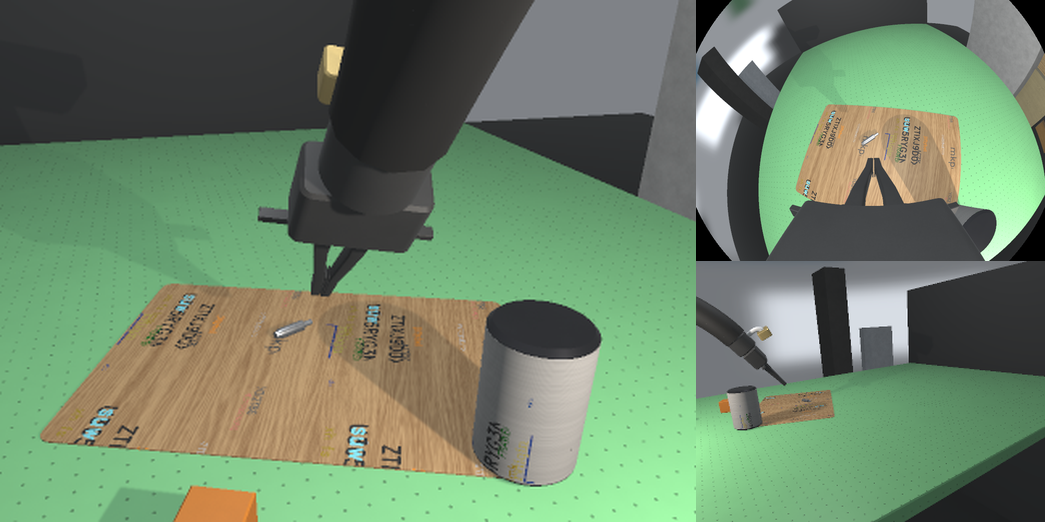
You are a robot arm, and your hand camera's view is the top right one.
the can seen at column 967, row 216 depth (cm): 8.2
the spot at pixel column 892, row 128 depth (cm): 26.7
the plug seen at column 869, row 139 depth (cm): 25.5
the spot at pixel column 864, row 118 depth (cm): 29.4
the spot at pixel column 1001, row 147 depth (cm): 17.6
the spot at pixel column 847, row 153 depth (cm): 26.0
